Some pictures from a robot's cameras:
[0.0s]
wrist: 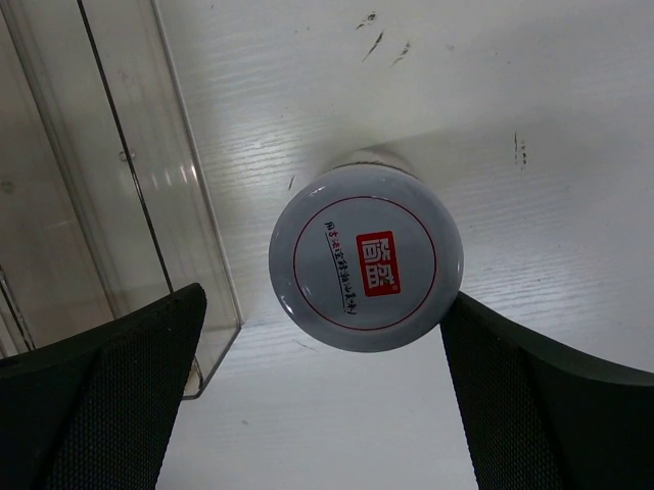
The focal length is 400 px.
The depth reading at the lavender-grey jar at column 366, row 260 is 0.12 meters.
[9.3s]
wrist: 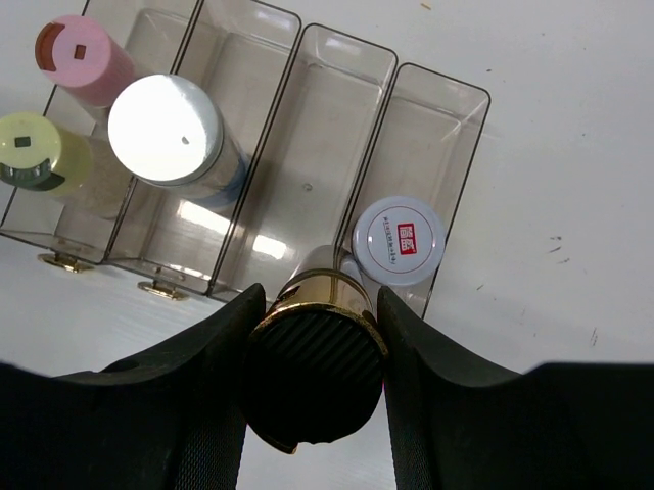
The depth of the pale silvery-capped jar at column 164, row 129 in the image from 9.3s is 0.20 meters.
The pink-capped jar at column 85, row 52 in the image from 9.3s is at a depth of 0.24 meters.
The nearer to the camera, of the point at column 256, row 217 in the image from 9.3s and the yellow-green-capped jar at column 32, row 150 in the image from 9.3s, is the yellow-green-capped jar at column 32, row 150 in the image from 9.3s.
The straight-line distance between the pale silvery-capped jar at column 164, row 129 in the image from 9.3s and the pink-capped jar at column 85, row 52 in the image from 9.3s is 0.10 meters.
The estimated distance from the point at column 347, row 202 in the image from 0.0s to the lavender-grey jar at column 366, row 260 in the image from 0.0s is 0.02 meters.
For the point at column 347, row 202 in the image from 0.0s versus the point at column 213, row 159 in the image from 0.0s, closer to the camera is the point at column 347, row 202 in the image from 0.0s.
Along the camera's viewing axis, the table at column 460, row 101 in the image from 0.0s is 0.19 meters out.
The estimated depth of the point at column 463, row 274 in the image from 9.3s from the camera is 0.36 meters.
